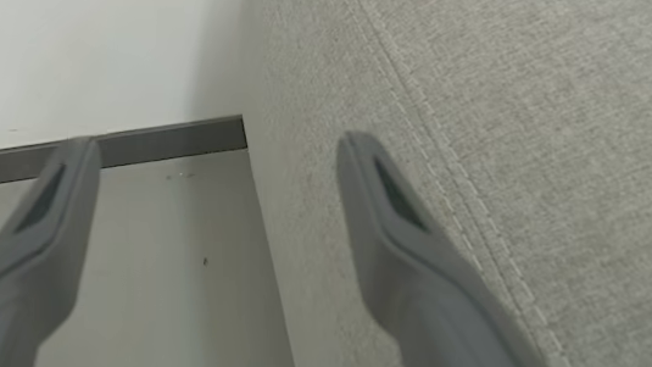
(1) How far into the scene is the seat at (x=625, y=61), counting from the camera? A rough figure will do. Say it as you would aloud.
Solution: One hundred eighty-eight millimetres.
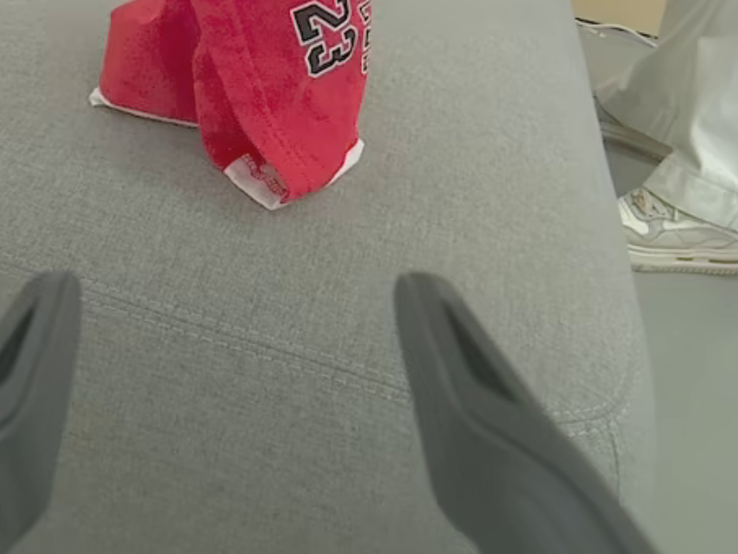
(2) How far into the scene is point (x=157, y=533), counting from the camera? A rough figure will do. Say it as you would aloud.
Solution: Three hundred eighty millimetres.
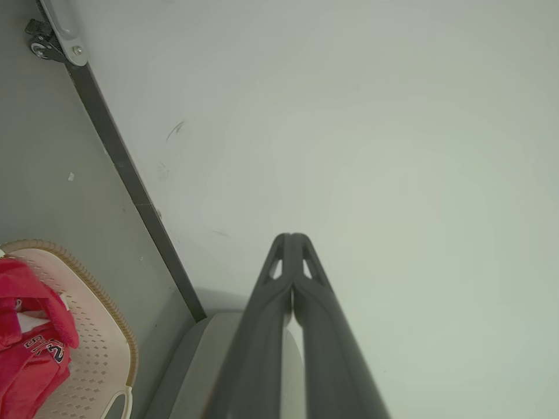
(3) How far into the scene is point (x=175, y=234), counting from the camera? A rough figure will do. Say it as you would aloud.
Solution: Seven hundred sixty-five millimetres.
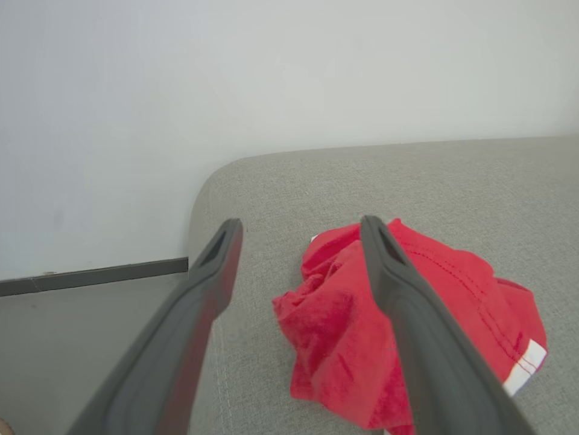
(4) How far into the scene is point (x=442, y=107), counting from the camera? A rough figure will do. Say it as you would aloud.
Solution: Five hundred sixteen millimetres.
